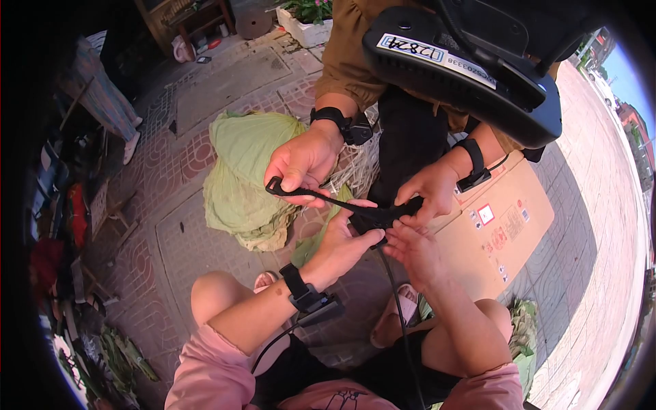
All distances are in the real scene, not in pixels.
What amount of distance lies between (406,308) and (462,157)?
527 millimetres

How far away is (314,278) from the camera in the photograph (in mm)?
252

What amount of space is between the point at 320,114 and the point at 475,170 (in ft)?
0.879

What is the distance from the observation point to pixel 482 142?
0.905 ft

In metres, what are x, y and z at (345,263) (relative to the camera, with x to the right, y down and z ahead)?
(-0.002, 0.062, 0.262)

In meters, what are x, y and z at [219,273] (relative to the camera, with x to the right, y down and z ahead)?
(-0.216, 0.099, 0.298)

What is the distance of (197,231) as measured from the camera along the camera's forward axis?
0.767 meters

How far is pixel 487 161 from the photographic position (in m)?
0.286

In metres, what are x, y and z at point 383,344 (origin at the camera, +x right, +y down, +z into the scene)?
(0.122, 0.441, 0.610)

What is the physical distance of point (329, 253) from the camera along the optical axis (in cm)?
26.3

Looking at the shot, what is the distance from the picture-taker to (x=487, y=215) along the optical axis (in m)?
0.503

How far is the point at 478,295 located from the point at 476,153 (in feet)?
1.201

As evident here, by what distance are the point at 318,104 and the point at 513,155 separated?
2.242ft

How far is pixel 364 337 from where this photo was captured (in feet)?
2.163

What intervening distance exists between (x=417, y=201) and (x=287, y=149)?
0.212 metres

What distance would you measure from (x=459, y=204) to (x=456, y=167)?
9.72 inches

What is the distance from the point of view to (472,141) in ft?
0.929

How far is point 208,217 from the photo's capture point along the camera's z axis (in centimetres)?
70.8
